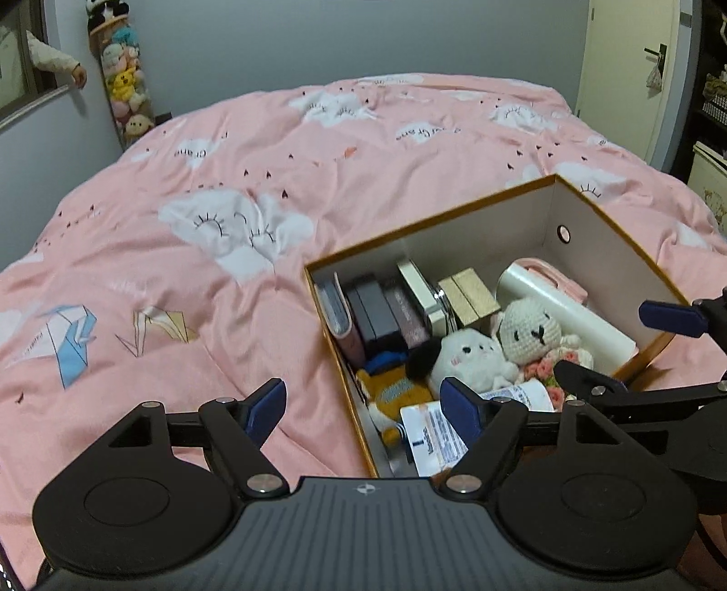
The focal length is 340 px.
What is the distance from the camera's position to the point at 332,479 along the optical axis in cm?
6.2

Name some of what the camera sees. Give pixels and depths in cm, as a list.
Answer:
- bed [182, 273]: 36.4 cm

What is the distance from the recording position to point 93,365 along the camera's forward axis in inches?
9.25

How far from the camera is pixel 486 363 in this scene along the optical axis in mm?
264

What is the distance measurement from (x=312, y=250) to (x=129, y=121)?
6.803 ft

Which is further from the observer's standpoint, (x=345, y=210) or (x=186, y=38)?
(x=186, y=38)

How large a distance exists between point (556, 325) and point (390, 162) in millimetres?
349

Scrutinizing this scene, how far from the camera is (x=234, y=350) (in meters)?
0.341

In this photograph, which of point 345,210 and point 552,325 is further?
point 345,210

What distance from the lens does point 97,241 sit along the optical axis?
1.334 feet

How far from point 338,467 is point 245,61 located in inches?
85.83

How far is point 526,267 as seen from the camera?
342mm

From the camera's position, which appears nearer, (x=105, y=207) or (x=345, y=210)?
(x=345, y=210)

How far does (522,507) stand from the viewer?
49mm

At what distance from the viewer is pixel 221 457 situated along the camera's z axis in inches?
2.69

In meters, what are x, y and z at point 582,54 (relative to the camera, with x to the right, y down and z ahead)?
(1.621, -1.858, 1.604)

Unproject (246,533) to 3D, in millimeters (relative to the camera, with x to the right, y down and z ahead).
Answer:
(-20, 39, 45)

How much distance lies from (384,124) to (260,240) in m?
0.506
